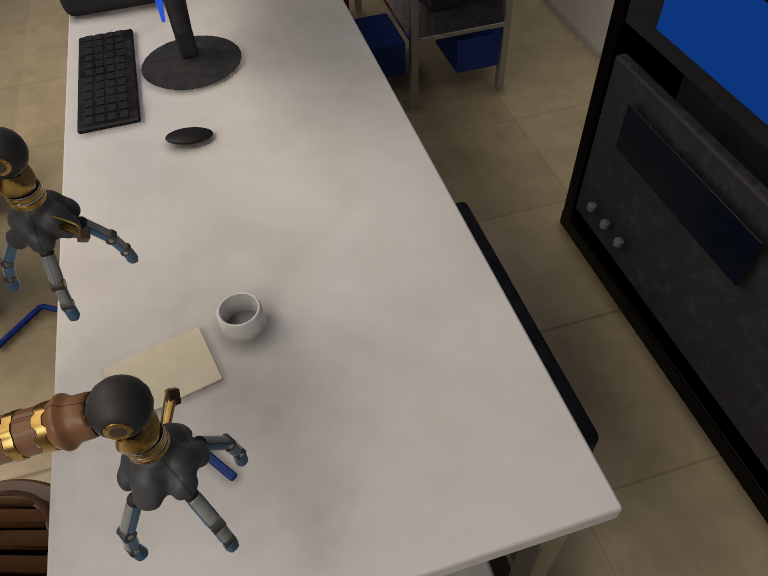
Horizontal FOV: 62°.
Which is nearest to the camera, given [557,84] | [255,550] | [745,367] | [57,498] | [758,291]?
[255,550]

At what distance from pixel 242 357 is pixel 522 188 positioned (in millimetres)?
1779

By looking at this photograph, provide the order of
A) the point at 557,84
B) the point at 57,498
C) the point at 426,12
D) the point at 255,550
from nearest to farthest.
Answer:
the point at 255,550
the point at 57,498
the point at 426,12
the point at 557,84

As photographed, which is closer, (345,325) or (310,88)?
(345,325)

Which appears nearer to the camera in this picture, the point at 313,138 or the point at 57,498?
the point at 57,498

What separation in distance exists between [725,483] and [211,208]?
1.715 meters

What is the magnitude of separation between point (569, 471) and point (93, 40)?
7.001 ft

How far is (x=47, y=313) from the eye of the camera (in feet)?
8.032

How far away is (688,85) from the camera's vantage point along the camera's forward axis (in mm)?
2135

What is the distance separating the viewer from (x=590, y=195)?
2257 mm

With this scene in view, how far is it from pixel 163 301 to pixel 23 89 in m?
2.667

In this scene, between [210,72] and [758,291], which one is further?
[210,72]

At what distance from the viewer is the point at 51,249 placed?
110.0 cm

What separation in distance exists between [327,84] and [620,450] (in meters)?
1.498

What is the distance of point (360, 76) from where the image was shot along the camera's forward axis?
6.827 ft

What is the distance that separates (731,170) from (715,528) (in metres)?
1.030

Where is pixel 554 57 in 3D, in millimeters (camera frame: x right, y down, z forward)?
(928, -1255, 3454)

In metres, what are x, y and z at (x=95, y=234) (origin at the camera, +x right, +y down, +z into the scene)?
(-0.530, -0.098, 1.166)

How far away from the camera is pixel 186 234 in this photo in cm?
164.4

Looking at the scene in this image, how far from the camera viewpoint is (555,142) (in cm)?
299.1

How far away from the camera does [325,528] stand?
115.0 centimetres

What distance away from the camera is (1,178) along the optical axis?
100.4cm

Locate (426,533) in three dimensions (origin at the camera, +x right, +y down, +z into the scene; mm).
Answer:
(76, 440, 1137)
